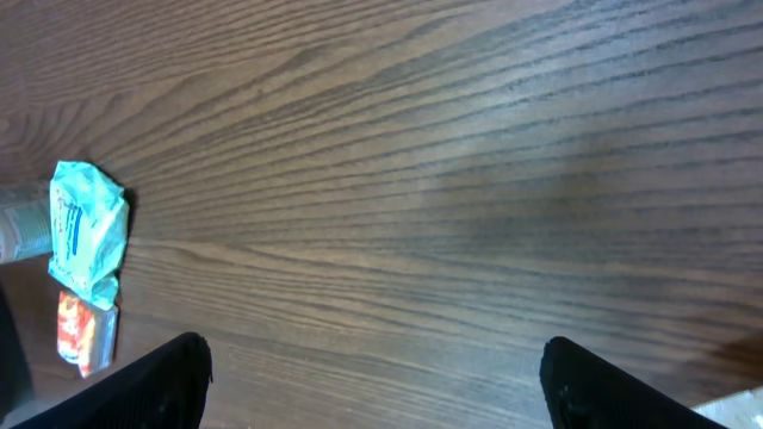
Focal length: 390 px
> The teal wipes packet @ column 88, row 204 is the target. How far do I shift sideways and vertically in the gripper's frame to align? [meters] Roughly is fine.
Left by 0.23 meters / down by 0.05 meters.
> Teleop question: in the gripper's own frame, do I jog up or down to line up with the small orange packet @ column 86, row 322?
Down.
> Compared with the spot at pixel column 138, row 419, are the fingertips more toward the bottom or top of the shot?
Top.
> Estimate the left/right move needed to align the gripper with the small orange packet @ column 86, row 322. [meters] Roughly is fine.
Left by 0.27 meters.
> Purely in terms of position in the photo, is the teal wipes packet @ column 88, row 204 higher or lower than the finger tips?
Higher.
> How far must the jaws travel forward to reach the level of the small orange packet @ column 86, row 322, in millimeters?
201 millimeters.
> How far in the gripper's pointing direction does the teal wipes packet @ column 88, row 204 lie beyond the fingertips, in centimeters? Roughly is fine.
21 centimeters.
